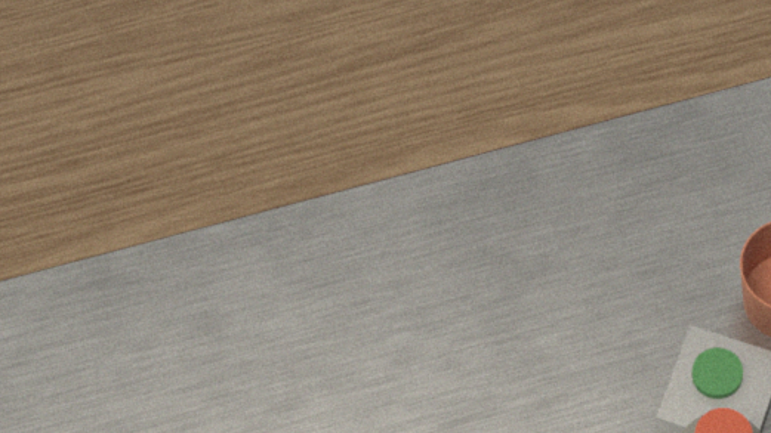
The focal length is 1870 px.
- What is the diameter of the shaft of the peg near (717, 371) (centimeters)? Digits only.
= 2.9
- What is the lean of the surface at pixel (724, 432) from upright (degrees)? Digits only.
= 90
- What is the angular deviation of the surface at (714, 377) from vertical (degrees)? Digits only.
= 90
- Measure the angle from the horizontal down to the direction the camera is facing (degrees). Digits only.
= 62
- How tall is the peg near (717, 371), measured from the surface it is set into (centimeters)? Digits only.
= 0.7
